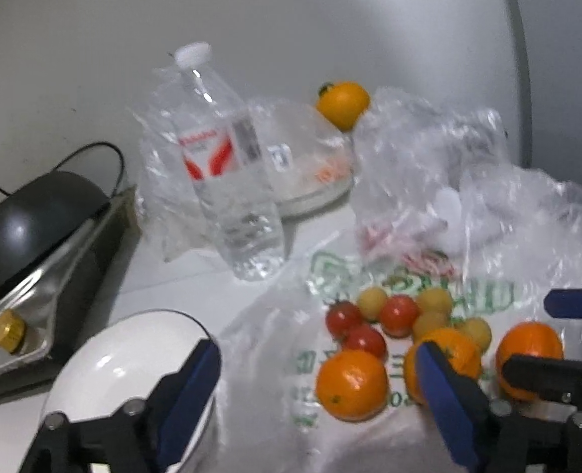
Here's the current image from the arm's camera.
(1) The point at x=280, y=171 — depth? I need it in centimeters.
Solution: 36.4
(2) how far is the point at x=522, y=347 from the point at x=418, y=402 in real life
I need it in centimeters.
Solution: 6.5
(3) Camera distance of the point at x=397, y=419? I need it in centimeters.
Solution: 14.3
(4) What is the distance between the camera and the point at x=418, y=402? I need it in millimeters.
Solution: 140
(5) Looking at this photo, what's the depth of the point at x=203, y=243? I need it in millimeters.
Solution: 405
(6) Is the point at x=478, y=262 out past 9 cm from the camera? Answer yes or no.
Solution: yes
